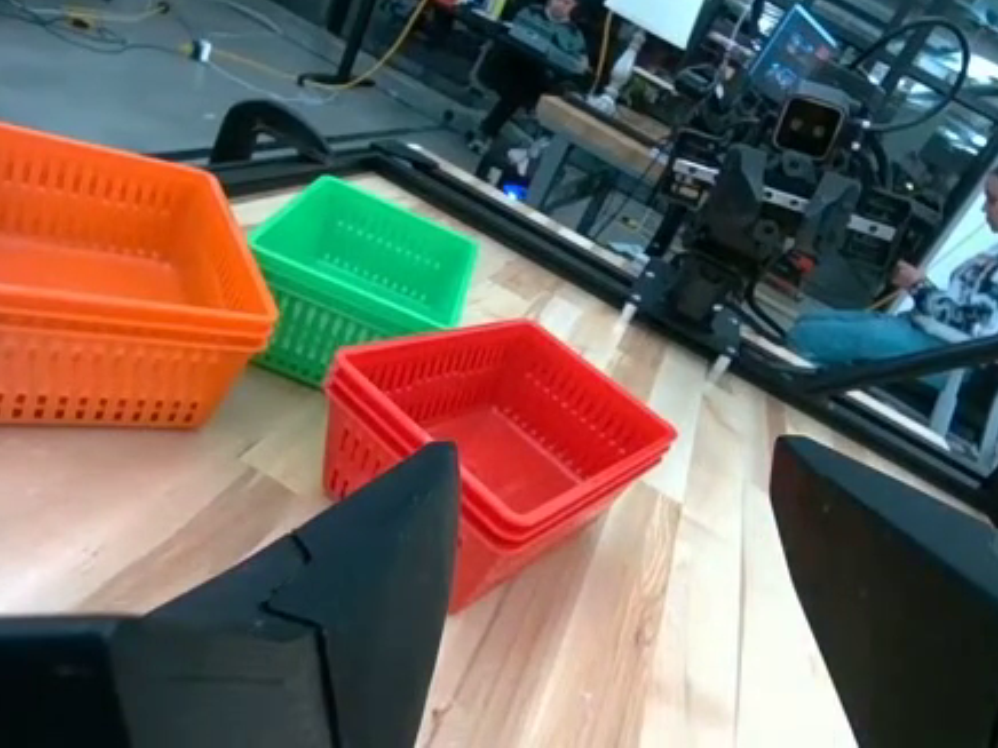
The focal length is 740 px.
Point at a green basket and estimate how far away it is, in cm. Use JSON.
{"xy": [365, 266], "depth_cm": 51.7}
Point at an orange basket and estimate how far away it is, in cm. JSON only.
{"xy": [106, 305], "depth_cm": 27.0}
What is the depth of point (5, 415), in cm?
28.6
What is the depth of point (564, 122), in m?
2.016
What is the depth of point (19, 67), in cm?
270.2
